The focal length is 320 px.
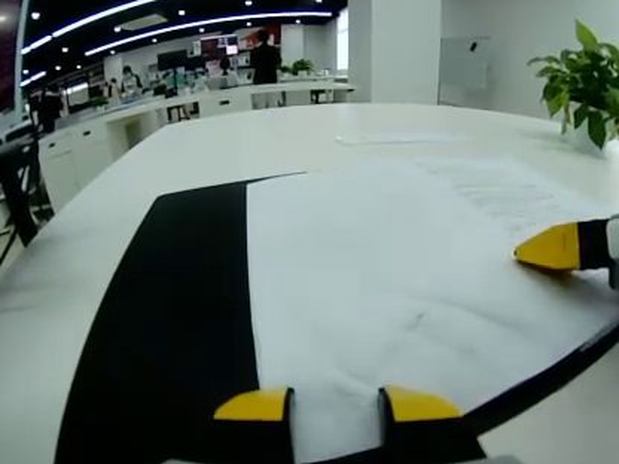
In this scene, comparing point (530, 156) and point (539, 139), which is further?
point (539, 139)

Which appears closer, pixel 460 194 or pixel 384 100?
pixel 460 194

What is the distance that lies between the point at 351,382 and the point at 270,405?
0.161ft

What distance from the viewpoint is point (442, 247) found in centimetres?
20.0

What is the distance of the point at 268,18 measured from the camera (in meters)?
5.650

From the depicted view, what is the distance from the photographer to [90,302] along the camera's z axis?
0.589 ft

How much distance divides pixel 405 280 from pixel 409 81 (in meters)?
2.944

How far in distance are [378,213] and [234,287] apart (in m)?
0.131

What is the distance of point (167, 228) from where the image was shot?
0.871ft

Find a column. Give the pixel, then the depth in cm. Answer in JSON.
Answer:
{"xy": [393, 12], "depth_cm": 221.9}

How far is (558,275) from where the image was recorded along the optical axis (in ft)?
0.512

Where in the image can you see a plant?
(597, 87)

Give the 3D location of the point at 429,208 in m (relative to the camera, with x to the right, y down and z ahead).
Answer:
(0.100, -0.020, 0.251)

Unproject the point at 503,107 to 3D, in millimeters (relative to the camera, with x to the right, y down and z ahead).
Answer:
(1830, -1235, 2427)

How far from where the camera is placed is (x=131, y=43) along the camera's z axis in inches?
198.51

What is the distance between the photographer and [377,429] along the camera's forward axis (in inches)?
3.97

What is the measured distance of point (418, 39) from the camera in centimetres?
238.8

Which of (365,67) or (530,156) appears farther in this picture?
(365,67)

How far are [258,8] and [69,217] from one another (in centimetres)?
694.3
